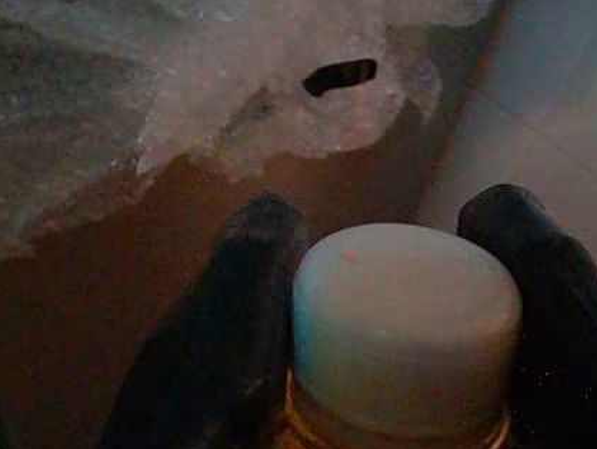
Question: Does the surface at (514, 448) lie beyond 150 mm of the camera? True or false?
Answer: False.

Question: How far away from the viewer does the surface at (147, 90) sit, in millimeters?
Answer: 268

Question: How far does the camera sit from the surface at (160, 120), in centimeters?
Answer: 28.0

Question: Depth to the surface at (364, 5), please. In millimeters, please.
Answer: 288

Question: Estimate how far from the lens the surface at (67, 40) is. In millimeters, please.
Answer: 238

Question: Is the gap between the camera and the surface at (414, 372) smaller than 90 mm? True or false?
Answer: True.

